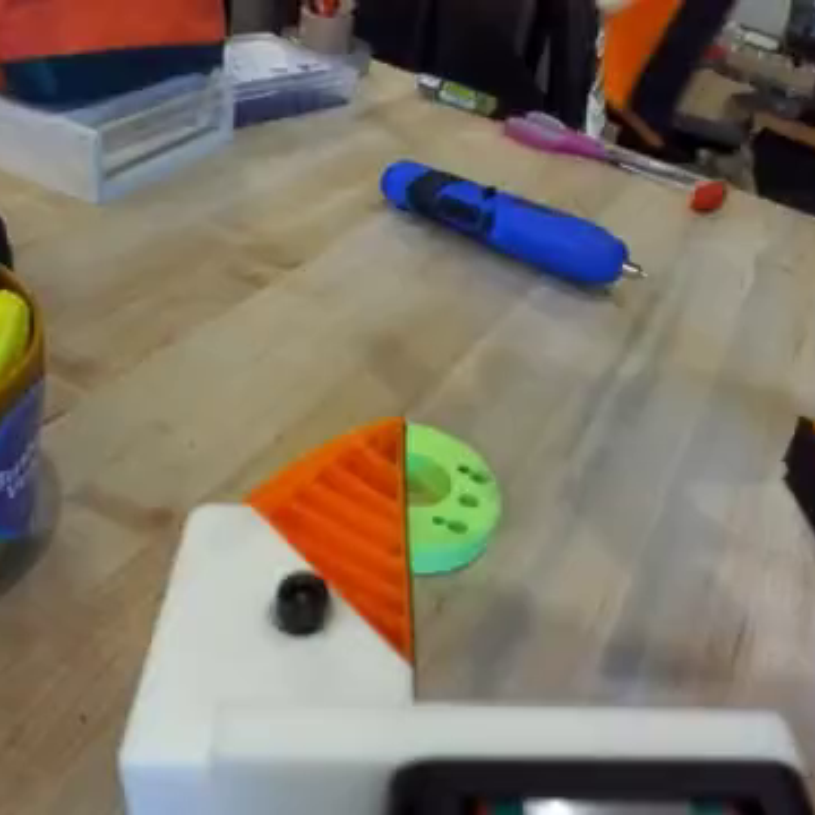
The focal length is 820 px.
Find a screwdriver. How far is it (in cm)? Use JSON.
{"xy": [510, 222], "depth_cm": 62.3}
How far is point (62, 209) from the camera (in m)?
0.572
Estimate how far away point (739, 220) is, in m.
0.814
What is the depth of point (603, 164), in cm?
87.3
